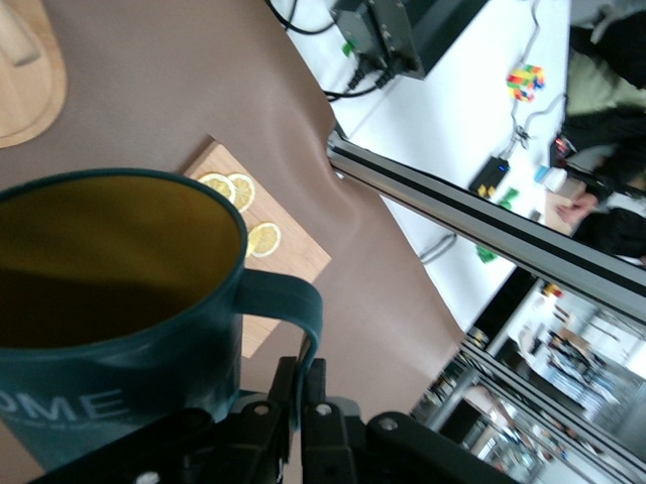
[request] Do you have the cup in sight? Write 1 for yes and 0 for no.
[reply] 1
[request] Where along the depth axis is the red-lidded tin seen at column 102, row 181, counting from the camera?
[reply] not in the image
